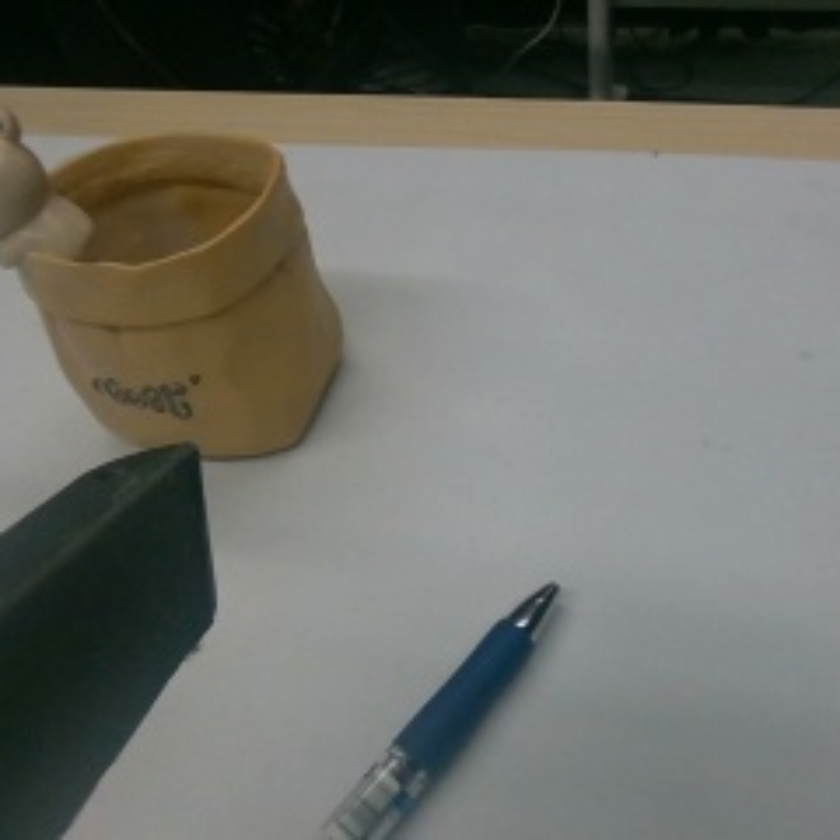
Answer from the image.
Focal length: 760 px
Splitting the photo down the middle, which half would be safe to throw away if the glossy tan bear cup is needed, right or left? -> right
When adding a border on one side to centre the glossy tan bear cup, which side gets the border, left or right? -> left
